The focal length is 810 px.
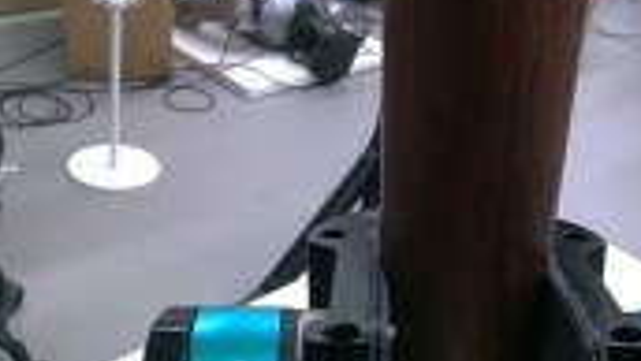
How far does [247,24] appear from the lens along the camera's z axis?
264.5 centimetres

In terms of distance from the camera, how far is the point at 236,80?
8.200 ft

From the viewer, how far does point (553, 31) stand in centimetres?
7.8

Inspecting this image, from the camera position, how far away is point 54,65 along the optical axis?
8.014 ft

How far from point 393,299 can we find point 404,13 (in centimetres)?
3.2

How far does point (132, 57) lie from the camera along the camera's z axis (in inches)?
93.19

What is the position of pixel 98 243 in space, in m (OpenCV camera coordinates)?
(-0.456, 0.134, 1.701)

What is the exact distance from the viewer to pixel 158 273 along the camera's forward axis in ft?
5.372

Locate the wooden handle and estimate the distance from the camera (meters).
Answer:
[493, 132], 0.080 meters

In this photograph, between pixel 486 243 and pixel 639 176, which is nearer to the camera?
pixel 486 243

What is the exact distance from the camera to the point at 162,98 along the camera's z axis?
234.7cm

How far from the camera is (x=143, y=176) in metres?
1.958

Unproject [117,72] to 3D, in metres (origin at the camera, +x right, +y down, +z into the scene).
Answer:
(-0.453, -0.240, 1.875)

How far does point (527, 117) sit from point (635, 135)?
2.792m

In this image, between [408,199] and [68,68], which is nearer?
[408,199]

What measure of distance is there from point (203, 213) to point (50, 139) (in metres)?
0.486

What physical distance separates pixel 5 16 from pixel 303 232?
4.757 ft
